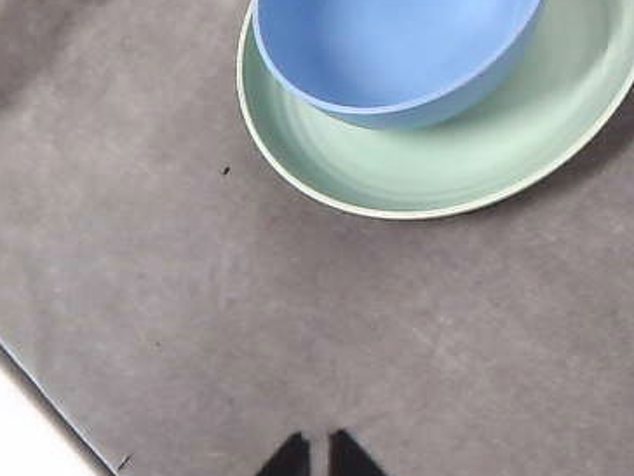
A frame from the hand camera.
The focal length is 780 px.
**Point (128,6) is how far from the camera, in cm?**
approx. 49.3 cm

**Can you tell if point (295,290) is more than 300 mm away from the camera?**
yep

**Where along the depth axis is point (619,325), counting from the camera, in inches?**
approx. 12.7 in

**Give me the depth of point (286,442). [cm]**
approx. 35.7 cm

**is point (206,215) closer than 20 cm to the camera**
nope

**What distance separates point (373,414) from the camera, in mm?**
approx. 347 mm

